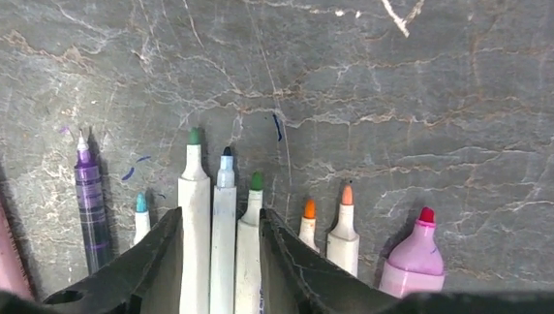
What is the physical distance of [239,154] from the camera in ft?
0.557

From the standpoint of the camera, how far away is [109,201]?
16.7 centimetres

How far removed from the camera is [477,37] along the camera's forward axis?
17.4cm

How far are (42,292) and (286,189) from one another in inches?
4.49

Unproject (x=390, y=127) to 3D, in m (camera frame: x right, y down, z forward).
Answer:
(0.045, -0.012, 0.175)

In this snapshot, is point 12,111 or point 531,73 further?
point 531,73

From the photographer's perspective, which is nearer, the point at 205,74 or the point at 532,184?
the point at 205,74

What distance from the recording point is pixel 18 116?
158 mm

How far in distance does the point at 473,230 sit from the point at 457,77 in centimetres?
6.4

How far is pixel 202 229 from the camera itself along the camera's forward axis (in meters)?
0.165

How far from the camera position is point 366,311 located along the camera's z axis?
0.218 ft

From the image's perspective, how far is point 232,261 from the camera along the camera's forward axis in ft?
0.553

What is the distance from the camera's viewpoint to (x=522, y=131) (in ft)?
0.595

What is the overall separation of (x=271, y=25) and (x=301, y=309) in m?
0.122

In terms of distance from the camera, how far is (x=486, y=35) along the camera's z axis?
0.175 meters

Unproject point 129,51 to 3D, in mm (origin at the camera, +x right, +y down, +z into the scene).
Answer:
(-58, -41, 160)

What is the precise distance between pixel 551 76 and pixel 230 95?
127 mm

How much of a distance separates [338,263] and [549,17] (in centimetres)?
12.6

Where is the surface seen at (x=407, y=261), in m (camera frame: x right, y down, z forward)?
(0.051, 0.042, 0.173)
